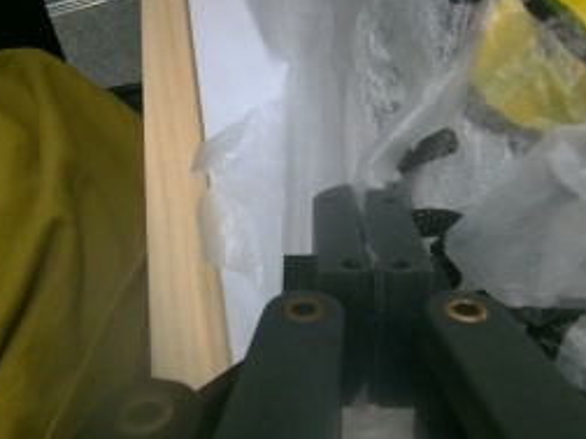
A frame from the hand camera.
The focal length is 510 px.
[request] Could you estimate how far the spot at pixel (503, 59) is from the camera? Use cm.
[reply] around 12.6 cm
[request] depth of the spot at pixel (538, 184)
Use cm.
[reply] around 12.4 cm
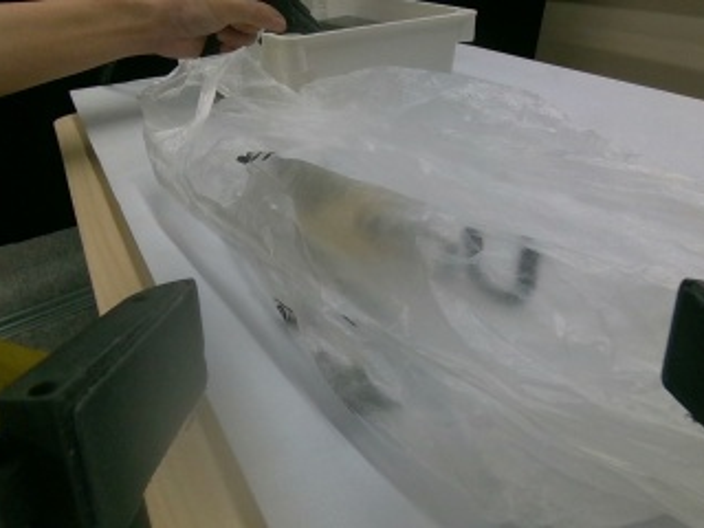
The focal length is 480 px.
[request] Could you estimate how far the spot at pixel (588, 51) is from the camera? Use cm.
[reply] around 149.6 cm
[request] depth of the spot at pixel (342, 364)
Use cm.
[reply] around 18.9 cm
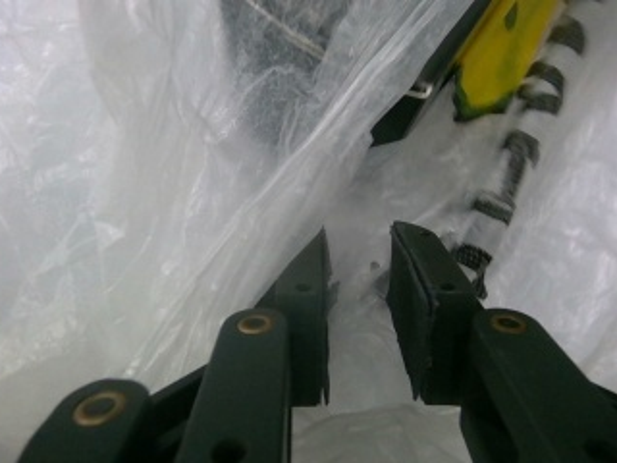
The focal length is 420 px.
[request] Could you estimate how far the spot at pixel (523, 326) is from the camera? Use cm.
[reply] around 7.1 cm
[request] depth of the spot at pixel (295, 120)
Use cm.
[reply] around 11.9 cm
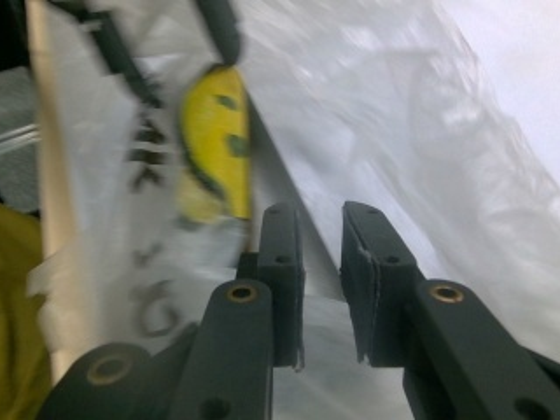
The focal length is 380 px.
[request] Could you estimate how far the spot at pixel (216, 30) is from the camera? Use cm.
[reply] around 18.5 cm
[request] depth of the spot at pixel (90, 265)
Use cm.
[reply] around 23.4 cm
